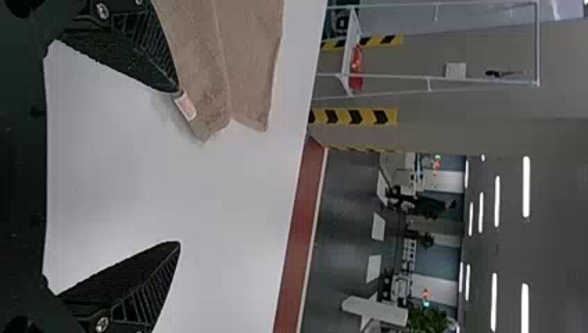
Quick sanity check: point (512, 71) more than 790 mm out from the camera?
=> Yep
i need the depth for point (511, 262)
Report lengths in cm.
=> 601 cm
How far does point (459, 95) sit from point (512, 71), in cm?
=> 32 cm
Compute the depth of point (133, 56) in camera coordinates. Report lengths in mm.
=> 158 mm
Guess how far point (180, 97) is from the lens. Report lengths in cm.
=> 30 cm
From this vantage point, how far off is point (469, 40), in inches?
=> 83 in
